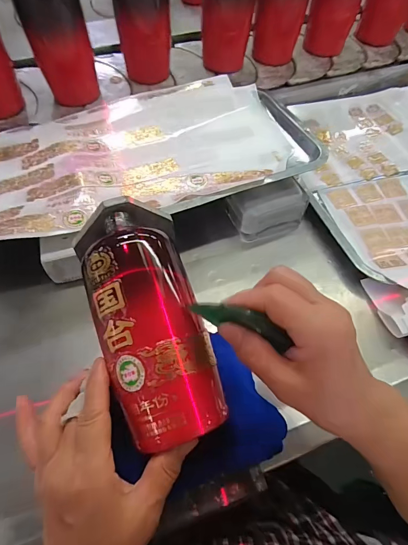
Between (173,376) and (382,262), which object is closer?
(173,376)

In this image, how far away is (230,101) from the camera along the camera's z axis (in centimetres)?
50.1

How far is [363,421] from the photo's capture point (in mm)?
206

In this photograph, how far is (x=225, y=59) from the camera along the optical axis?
1.923 feet

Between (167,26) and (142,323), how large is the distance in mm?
505

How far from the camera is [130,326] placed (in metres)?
0.241

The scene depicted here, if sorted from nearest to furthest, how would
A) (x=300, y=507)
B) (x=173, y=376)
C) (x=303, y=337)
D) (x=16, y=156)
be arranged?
(x=303, y=337), (x=173, y=376), (x=300, y=507), (x=16, y=156)

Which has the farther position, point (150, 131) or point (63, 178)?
point (150, 131)

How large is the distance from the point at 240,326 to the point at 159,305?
0.062 m

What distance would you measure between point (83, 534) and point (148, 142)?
427 mm

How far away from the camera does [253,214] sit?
404 mm

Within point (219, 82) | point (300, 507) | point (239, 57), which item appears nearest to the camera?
point (300, 507)

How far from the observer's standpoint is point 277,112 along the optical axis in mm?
497

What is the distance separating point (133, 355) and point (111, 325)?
0.029 metres

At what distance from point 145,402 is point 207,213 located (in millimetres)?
268

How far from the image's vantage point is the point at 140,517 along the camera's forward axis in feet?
0.706

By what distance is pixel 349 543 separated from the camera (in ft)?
1.121

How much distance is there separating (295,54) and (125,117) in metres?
0.385

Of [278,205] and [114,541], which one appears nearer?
[114,541]

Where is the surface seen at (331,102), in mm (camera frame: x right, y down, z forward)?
(219, -289, 580)

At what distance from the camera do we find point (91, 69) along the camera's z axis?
523 mm

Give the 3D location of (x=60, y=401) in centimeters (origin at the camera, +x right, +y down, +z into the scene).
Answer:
(-10.8, 9.8, 25.3)

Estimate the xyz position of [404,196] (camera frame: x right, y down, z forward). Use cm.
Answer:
(29.2, -10.9, 49.1)
